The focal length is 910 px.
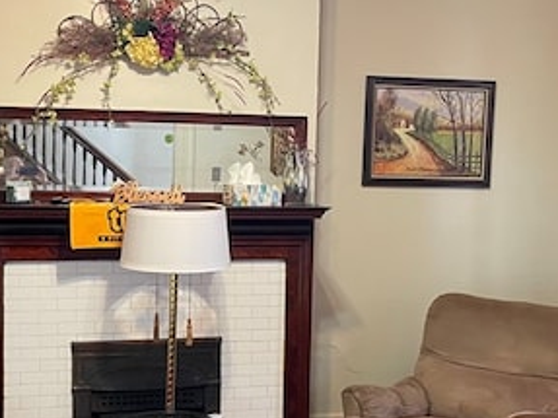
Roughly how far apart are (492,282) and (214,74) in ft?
6.20

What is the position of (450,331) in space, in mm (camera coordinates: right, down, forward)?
(764, 550, 4100)

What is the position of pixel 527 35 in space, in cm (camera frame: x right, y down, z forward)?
(124, -86, 465)

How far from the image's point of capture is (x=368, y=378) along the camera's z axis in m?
4.56

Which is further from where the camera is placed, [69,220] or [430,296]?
[430,296]

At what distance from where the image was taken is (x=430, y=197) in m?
4.58

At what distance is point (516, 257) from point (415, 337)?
0.67 m

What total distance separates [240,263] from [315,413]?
117 cm

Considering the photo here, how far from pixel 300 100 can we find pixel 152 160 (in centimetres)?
68

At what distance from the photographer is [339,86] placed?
4436 mm

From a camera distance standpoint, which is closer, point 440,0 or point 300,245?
point 300,245

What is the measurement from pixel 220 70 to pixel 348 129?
907 millimetres

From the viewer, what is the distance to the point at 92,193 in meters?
3.67

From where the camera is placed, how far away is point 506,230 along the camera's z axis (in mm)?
4699

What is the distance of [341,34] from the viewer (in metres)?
4.43

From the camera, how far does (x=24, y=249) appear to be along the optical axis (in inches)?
136

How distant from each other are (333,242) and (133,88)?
4.34 feet

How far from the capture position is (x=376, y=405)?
3.79 m

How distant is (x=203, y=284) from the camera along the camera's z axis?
3.69 metres

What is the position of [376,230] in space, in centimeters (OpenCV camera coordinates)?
(48, 11, 452)
